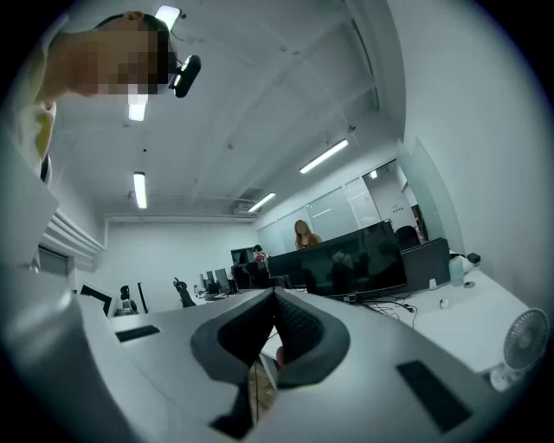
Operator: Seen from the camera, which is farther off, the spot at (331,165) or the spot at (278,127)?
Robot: The spot at (331,165)
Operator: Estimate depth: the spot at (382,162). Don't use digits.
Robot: Two hundred twenty-four centimetres
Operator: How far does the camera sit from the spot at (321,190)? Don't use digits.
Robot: Three hundred twenty-eight centimetres
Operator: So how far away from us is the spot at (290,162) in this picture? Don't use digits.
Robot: Three hundred fifty-four centimetres
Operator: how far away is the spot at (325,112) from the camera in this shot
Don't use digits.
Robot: Two hundred two centimetres
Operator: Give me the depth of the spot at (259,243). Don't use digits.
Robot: Five hundred four centimetres
